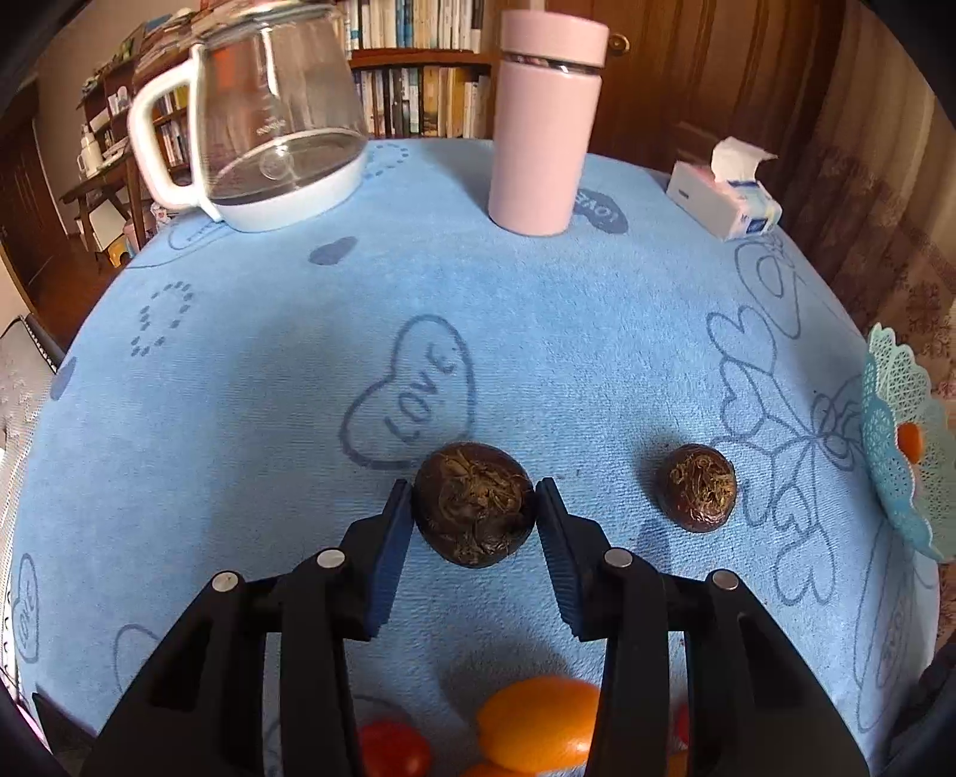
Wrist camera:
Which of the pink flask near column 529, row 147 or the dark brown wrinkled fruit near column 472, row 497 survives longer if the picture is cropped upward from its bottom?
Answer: the pink flask
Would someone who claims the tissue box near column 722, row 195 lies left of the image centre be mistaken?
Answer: yes
